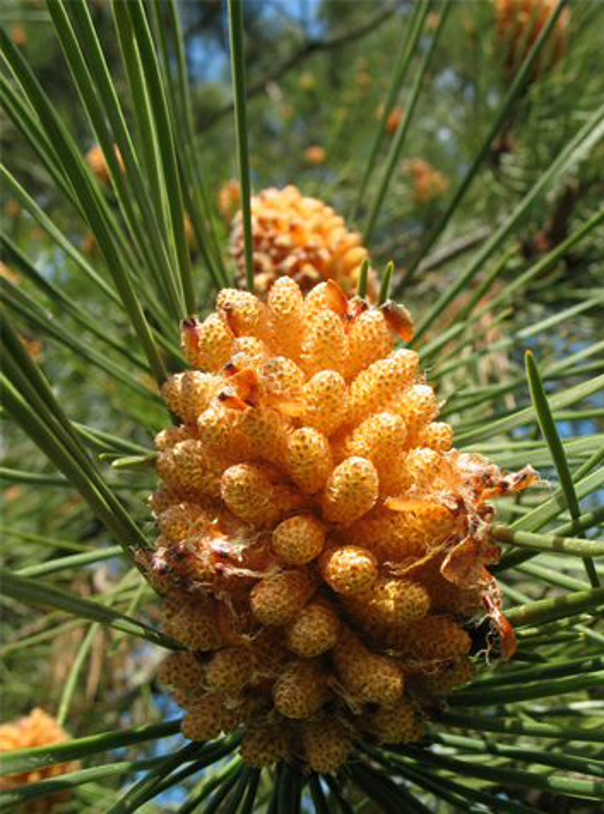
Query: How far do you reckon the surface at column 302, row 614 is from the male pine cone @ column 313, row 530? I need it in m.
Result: 0.008 m.
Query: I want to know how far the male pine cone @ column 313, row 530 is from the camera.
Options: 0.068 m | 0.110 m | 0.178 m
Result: 0.110 m
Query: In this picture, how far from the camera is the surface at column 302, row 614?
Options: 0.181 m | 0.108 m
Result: 0.108 m
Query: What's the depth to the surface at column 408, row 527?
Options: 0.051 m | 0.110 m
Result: 0.110 m
